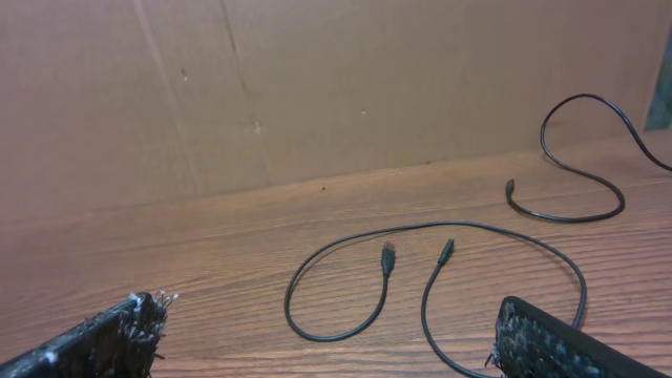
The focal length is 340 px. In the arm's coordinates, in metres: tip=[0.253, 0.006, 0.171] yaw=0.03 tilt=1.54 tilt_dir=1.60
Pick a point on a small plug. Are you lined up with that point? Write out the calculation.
Small plug: pixel (389, 256)
Spot straight below the gripper: below the image
Gap right in the image ≈ 0.032 m
Gap up in the image ≈ 0.249 m
Image right, in the arm's axes = (cos(yaw), sin(yaw)) = (cos(0.03), sin(0.03)) = (1.000, 0.030)
Image up, in the arm's axes = (-sin(yaw), cos(yaw)) = (-0.030, 1.000)
Move = gap right × image right + gap up × image up = 0.032 × (1.000, 0.030) + 0.249 × (-0.030, 1.000) = (0.025, 0.250) m
Goal = tip + move = (0.253, 0.006) + (0.025, 0.250) = (0.278, 0.256) m
Length of the move = √(0.025² + 0.250²) = 0.251 m
Lined up (within 0.02 m)? 0.251 ≥ 0.02, so no
